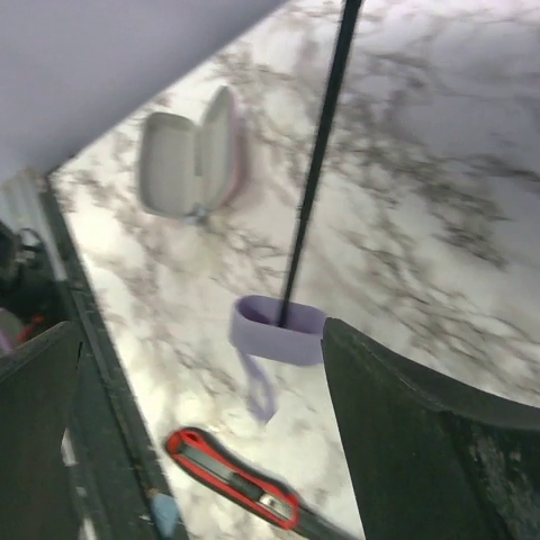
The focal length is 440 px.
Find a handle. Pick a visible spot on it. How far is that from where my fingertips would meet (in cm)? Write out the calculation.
Where the fingertips would meet: pixel (199, 330), depth ≈ 14.9 cm
Handle: pixel (196, 450), depth ≈ 42.2 cm
Forward = object depth − fingertip depth = 42.2 − 14.9 = 27.3 cm
Right of the fingertips ≈ -1.5 cm
Down from the fingertips ≈ 15.1 cm
Total distance = √(forward² + right² + down²) = √(27.3² + (-1.5)² + 15.1²) = 31.2 cm
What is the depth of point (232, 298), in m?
0.503
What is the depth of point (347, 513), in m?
0.364
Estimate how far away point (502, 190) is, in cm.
44.1
